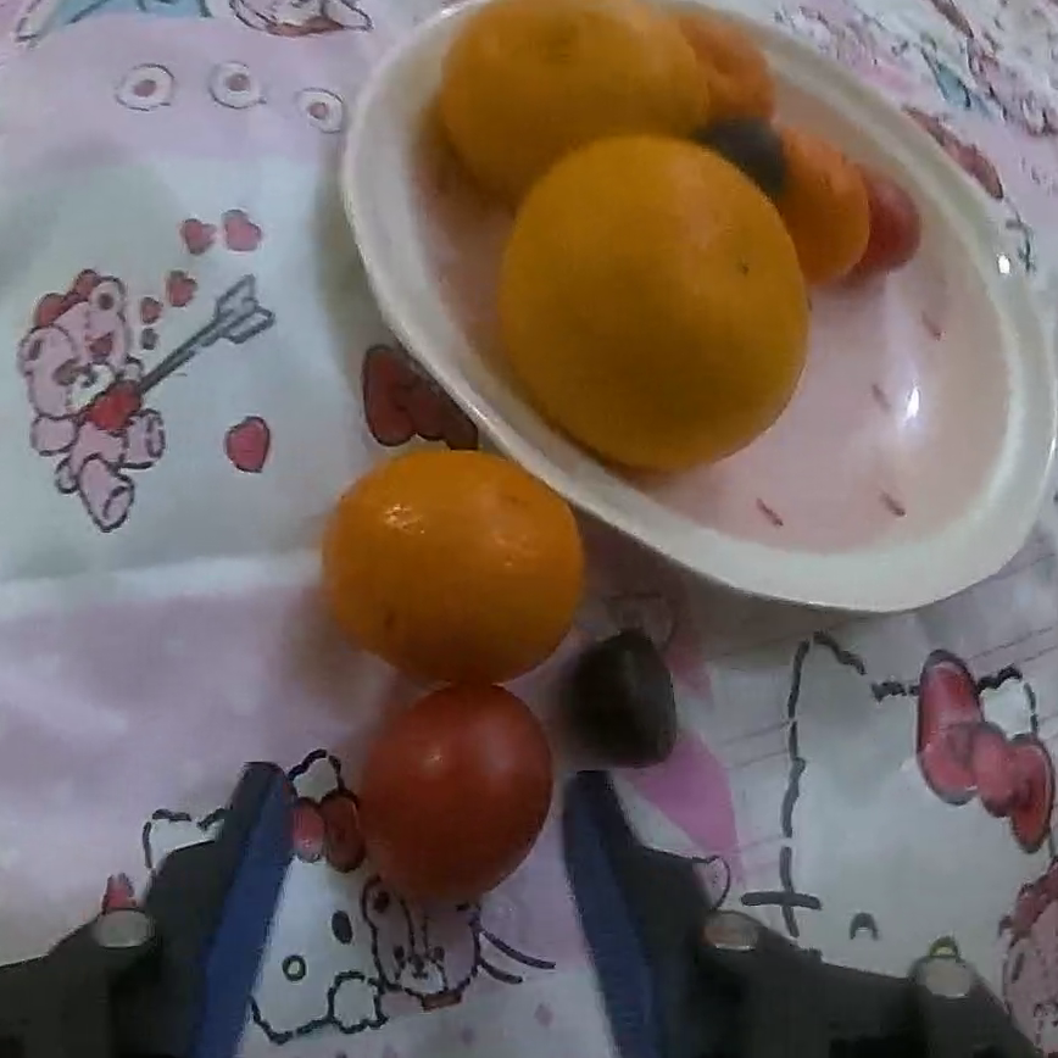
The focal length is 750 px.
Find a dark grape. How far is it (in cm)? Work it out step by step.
Position in the image: (621, 697)
Edges: (571, 721), (671, 686)
Span in pixels = √((671 − 571)² + (721 − 686)²) = 106 px
Real span ≈ 2.0 cm
Distance from the camera = focal length × real span ÷ span in pixels = 750 × 2.0 ÷ 106 = 14.2 cm
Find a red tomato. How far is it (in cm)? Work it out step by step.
Position in the image: (455, 790)
Edges: (359, 803), (554, 783)
Span in pixels = √((554 − 359)² + (803 − 783)²) = 196 px
Real span ≈ 3.2 cm
Distance from the camera = focal length × real span ÷ span in pixels = 750 × 3.2 ÷ 196 = 12.2 cm
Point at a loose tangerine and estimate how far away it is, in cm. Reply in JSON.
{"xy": [455, 568], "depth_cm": 11.1}
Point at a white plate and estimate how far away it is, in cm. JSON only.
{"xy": [1017, 496], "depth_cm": 14.0}
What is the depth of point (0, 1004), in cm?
6.4
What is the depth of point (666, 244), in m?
0.108
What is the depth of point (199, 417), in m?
0.132
